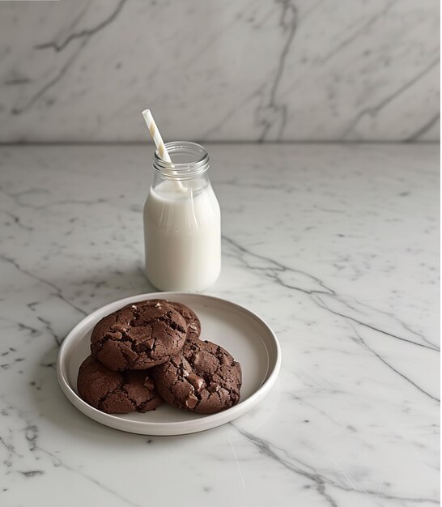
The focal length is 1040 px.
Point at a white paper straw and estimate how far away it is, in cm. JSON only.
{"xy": [156, 136], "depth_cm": 93.7}
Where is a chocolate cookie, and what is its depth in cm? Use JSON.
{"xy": [138, 336], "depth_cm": 83.4}
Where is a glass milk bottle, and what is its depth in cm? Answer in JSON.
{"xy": [181, 222], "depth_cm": 95.9}
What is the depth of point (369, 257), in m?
1.068
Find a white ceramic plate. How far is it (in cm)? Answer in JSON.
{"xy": [214, 330], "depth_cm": 93.0}
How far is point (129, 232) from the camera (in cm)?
111.5
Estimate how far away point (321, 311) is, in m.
0.972
